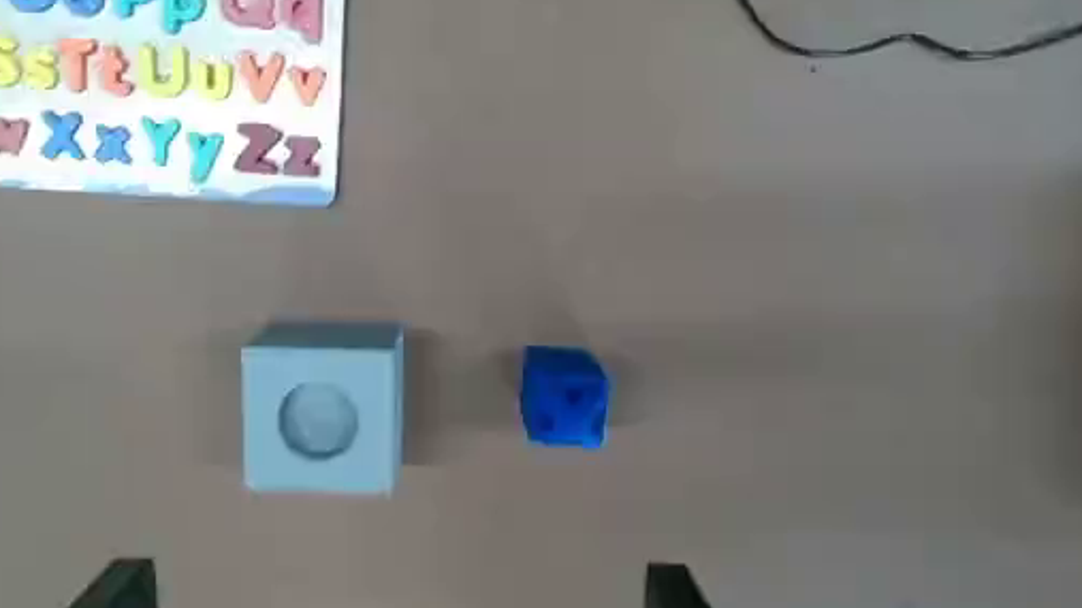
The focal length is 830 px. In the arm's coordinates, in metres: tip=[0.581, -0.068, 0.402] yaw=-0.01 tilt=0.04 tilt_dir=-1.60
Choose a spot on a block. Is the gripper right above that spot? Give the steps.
Block: pixel (321, 380)
Where the gripper would land: (448, 282)
Gap right in the picture ~ -0.075 m
Gap up in the picture ~ -0.047 m
Picture right, in the arm's axes = (cos(yaw), sin(yaw)) = (cos(-0.01), sin(-0.01)) = (1.000, -0.010)
Picture up, in the arm's axes = (-sin(yaw), cos(yaw)) = (0.010, 1.000)
Move = gap right * picture right + gap up * picture up = -0.075 * (1.000, -0.010) + (-0.047) * (0.010, 1.000) = (-0.075, -0.046) m
Target = tip + move = (0.581, -0.068) + (-0.075, -0.046) = (0.506, -0.114) m
Length of the move = sqrt((-0.075)**2 + (-0.046)**2) = 0.088 m
Lined up (within 0.02 m)? 0.088 >= 0.02, so no
